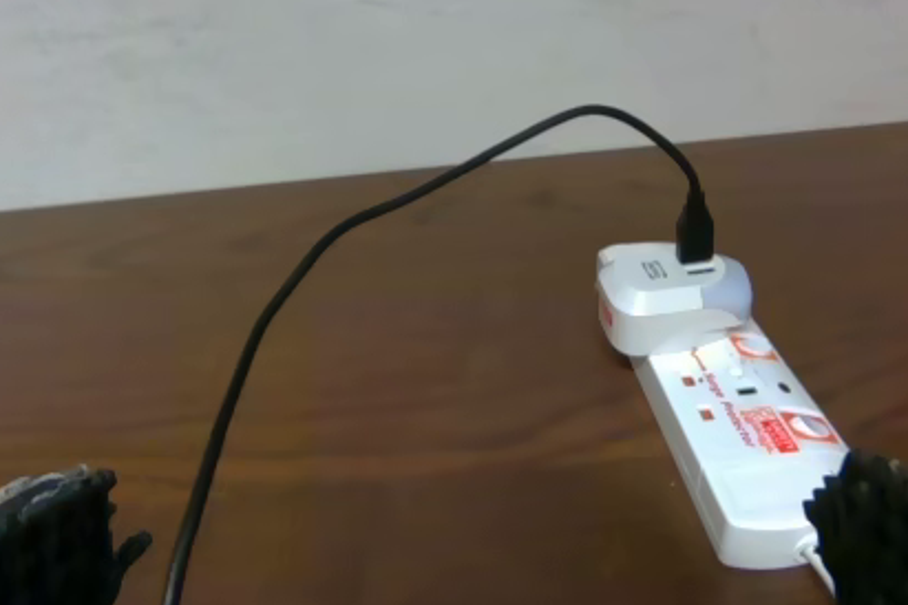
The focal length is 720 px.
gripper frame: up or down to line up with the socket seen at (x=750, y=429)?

In the end effector's frame, pointing straight at the socket seen at (x=750, y=429) requires the gripper to move down.

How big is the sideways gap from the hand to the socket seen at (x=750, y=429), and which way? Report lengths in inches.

Roughly 4.9 in right for the socket seen at (x=750, y=429).

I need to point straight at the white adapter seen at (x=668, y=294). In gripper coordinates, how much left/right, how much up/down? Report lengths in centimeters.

To center the white adapter seen at (x=668, y=294) on the tool axis, the gripper moves 10.0 cm right and 7.8 cm down.

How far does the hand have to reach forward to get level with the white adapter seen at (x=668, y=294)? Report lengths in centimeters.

The white adapter seen at (x=668, y=294) is 22.7 cm ahead.

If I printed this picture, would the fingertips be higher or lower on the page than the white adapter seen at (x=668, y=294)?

In the picture, the fingertips appear lower than the white adapter seen at (x=668, y=294).

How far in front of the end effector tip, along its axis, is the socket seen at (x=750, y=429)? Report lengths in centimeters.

17.2 cm ahead.

